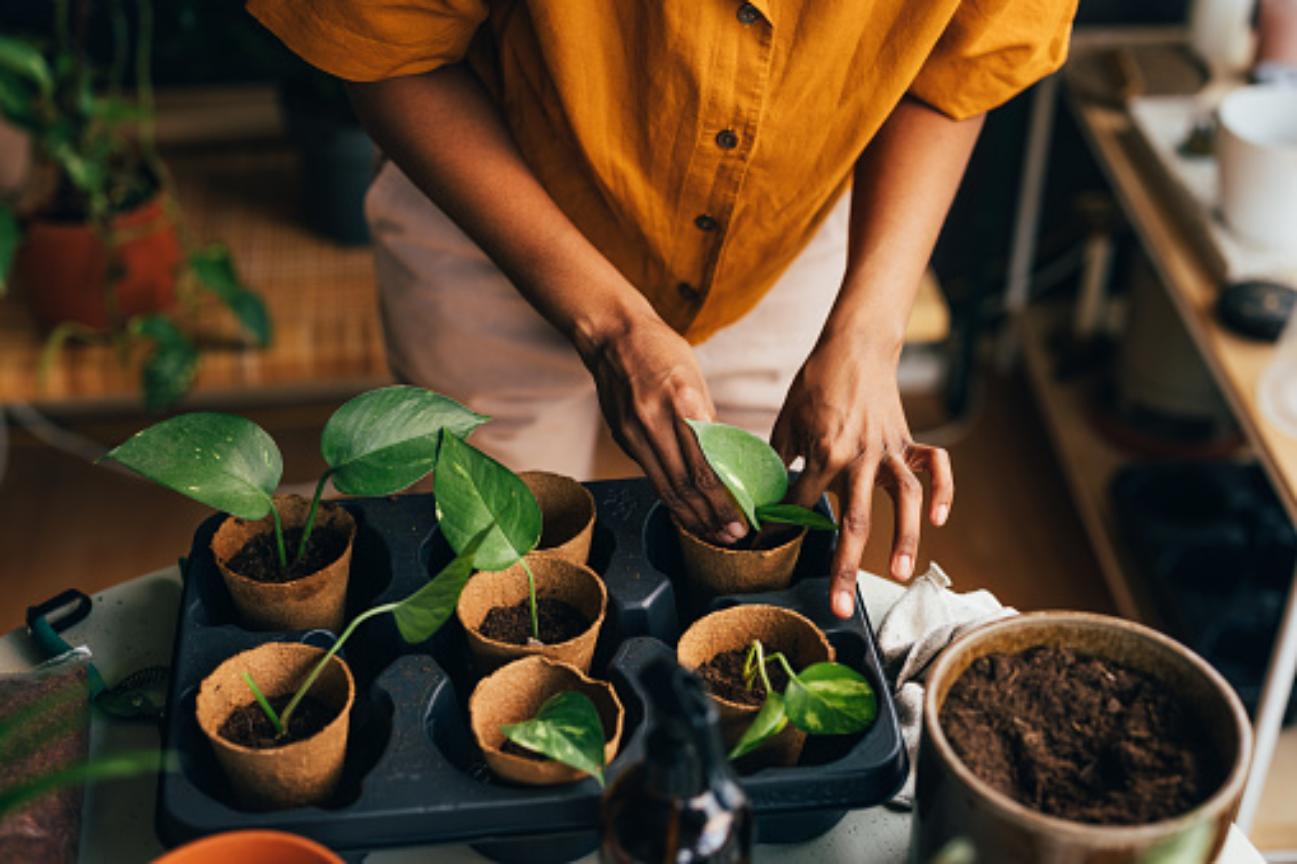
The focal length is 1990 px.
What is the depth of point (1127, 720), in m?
0.97
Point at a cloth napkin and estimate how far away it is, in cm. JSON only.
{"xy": [923, 646], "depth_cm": 111.4}
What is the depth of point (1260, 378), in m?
1.50
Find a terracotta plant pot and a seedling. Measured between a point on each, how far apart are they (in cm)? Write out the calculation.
Terracotta plant pot: pixel (90, 261), depth: about 188.4 cm
Seedling: pixel (253, 460), depth: about 106.3 cm
Offset in the image plane: about 36.3 cm
Depth offset = 188.4 - 106.3 = 82.1 cm
Distance = sqrt(offset in the image plane^2 + depth offset^2) = sqrt(36.3^2 + 82.1^2) = 89.8 cm
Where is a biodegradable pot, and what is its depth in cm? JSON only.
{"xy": [289, 760], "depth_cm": 97.5}
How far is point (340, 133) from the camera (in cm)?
194.2
